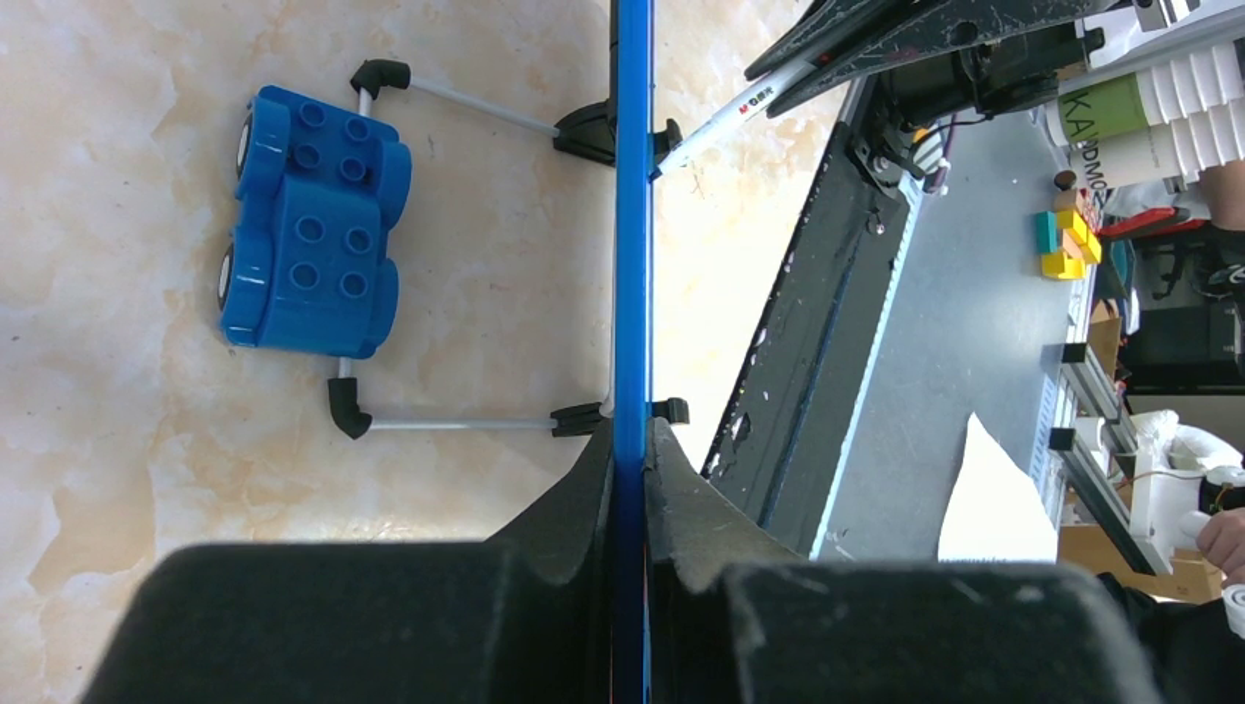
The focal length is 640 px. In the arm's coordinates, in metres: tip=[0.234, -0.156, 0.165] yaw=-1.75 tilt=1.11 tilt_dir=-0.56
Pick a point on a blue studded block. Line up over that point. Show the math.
Blue studded block: pixel (322, 191)
Where the gripper would land: (413, 428)
Gap right in the picture ~ -0.049 m
Gap up in the picture ~ 0.083 m
Picture right, in the arm's axes = (cos(yaw), sin(yaw)) = (cos(-1.75), sin(-1.75)) = (-0.178, -0.984)
Picture up, in the arm's axes = (-sin(yaw), cos(yaw)) = (0.984, -0.178)
Move = gap right * picture right + gap up * picture up = -0.049 * (-0.178, -0.984) + 0.083 * (0.984, -0.178) = (0.090, 0.033) m
Goal = tip + move = (0.234, -0.156) + (0.090, 0.033) = (0.324, -0.123) m
Distance to move = sqrt(0.090**2 + 0.033**2) = 0.096 m
Already lined up (within 0.02 m)? 0.096 >= 0.02, so no
